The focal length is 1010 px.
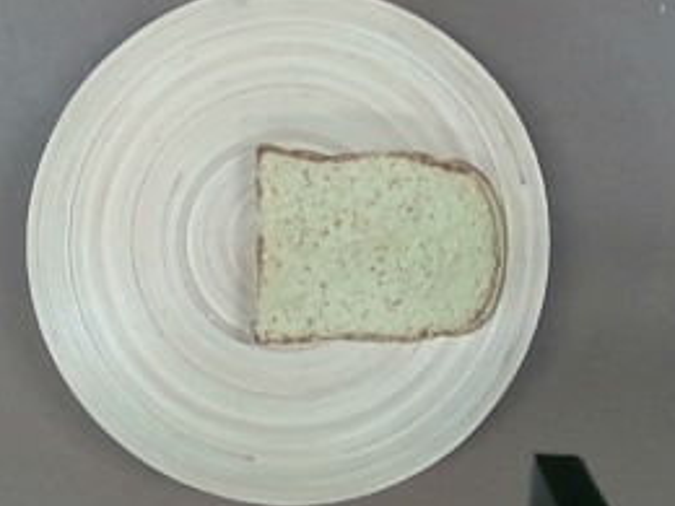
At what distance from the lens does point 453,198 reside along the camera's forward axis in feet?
1.904

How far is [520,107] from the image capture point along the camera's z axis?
62.3cm

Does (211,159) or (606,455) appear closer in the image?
(211,159)

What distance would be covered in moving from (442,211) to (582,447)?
18.4cm

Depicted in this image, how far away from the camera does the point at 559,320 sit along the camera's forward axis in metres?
0.641

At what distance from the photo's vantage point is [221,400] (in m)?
0.610

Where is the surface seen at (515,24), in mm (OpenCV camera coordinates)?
(110, -142, 616)

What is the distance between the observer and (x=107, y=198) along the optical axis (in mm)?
591

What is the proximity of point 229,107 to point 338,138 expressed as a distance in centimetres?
6.7

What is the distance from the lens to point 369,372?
1.997ft

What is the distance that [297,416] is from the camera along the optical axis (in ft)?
2.007

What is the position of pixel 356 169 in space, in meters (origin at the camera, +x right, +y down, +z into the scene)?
(0.011, -0.049, 0.586)

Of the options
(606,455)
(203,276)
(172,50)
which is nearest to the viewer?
(172,50)

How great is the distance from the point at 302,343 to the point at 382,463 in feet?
0.274

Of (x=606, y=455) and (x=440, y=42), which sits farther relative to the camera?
(x=606, y=455)

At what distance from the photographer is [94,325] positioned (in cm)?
59.9

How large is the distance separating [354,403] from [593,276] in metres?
0.169

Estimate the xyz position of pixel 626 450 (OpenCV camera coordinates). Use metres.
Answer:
(0.180, 0.121, 0.651)

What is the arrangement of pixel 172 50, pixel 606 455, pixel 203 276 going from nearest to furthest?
pixel 172 50 < pixel 203 276 < pixel 606 455

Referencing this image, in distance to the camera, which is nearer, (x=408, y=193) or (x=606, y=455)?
(x=408, y=193)

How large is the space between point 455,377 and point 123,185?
0.225 m

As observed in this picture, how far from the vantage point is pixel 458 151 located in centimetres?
59.1

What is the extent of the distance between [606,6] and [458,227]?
172mm
